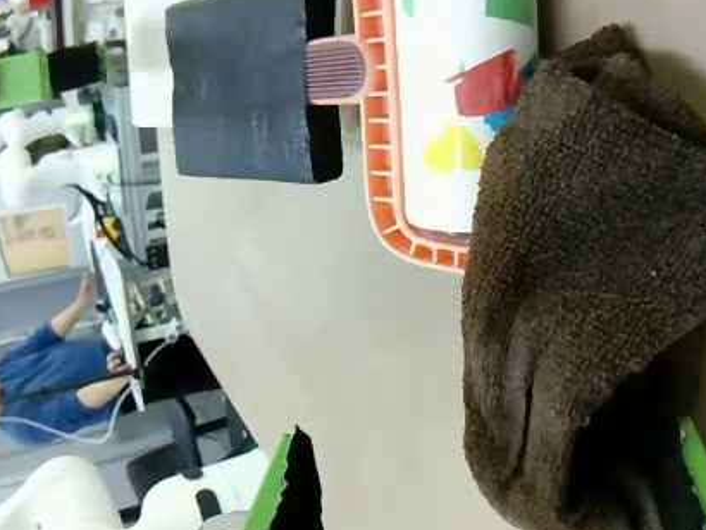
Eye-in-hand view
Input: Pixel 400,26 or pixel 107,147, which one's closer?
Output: pixel 400,26
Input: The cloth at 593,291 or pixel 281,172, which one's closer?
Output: cloth at 593,291
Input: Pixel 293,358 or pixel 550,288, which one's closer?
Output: pixel 550,288
